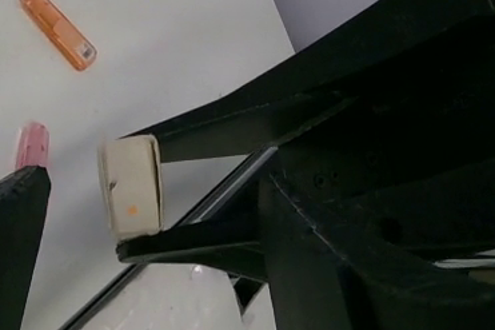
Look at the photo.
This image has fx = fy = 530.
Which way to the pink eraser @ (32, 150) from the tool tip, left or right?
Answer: left
